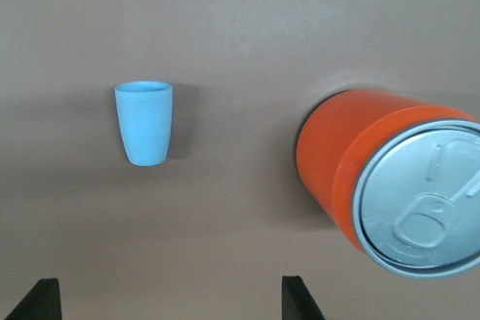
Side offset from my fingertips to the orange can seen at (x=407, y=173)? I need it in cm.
21.2 centimeters right or so.
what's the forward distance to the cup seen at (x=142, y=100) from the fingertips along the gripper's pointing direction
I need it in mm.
The cup seen at (x=142, y=100): 329 millimeters.
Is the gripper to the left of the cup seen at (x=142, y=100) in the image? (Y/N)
N.
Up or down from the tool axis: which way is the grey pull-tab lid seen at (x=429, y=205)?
In gripper coordinates, the vertical direction toward the grey pull-tab lid seen at (x=429, y=205) is down.
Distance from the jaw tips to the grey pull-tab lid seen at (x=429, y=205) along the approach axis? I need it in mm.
The grey pull-tab lid seen at (x=429, y=205) is 194 millimeters ahead.
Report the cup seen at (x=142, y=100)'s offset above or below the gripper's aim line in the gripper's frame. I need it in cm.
The gripper's vertical error to the cup seen at (x=142, y=100), expressed in its own frame, is 7.9 centimeters up.
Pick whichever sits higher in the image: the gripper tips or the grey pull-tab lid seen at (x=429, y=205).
The grey pull-tab lid seen at (x=429, y=205) is higher in the image.
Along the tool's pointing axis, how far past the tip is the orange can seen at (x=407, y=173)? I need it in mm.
192 millimeters in the pointing direction.
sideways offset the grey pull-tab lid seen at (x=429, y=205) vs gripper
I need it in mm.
238 millimeters right.
